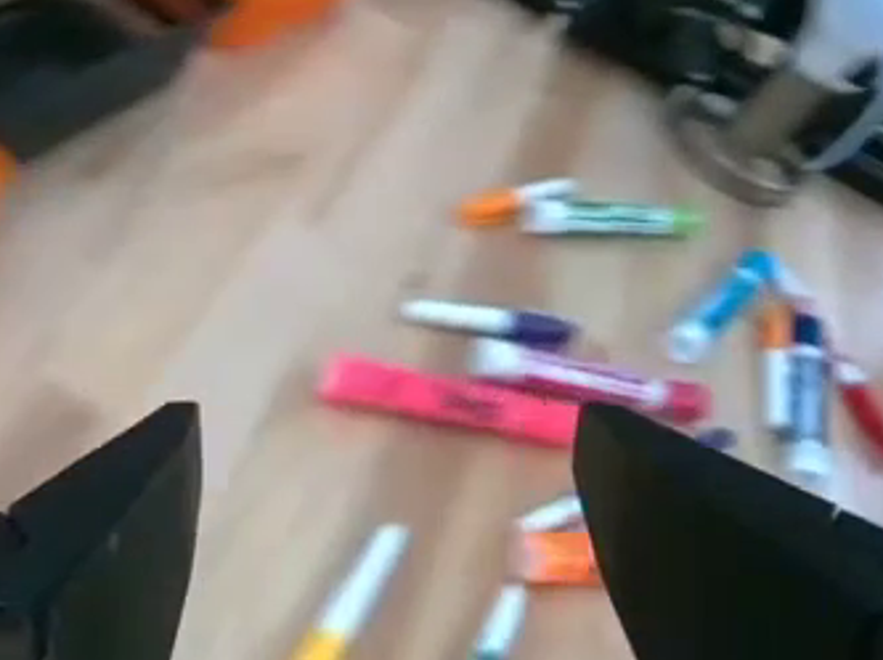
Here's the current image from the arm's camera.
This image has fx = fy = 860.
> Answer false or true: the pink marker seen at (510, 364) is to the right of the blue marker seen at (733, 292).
false
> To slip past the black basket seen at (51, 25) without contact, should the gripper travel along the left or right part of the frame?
right
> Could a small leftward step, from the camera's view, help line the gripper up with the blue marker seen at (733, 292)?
no
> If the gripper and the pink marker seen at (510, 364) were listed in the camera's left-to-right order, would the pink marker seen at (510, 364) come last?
yes
